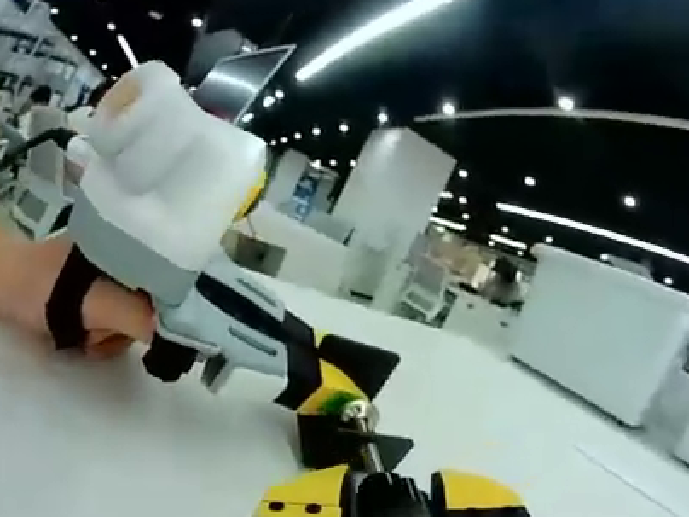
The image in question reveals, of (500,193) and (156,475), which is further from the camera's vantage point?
(500,193)

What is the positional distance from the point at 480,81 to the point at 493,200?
6.955ft

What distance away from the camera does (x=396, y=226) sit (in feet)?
15.67

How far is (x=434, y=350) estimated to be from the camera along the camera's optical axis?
55.5 centimetres

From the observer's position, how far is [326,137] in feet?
17.08

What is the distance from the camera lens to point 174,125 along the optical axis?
0.341 ft

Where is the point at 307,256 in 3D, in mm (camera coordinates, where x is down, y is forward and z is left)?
(-12, 2081, 212)

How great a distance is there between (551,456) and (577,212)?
491.0 centimetres

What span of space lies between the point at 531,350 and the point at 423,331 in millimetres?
267

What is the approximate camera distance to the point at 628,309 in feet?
1.69

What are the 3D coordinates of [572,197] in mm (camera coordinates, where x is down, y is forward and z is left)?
(-922, 4160, -3042)

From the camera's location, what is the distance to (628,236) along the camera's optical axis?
3635mm

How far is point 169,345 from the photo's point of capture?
0.13 m

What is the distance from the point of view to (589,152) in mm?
3252

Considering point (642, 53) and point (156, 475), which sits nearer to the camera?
point (156, 475)

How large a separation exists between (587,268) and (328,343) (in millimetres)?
652

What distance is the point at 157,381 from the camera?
7.41 inches

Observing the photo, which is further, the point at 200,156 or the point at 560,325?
the point at 560,325

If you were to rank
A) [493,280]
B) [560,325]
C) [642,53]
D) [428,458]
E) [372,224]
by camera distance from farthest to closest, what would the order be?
[372,224] > [493,280] > [642,53] > [560,325] > [428,458]

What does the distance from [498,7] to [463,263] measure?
2.57 m

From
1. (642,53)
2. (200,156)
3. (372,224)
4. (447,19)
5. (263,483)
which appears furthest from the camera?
(372,224)

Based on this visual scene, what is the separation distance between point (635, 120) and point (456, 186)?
10.664ft

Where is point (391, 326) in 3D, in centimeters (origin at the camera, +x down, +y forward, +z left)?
(11.5, 59.6, -7.8)
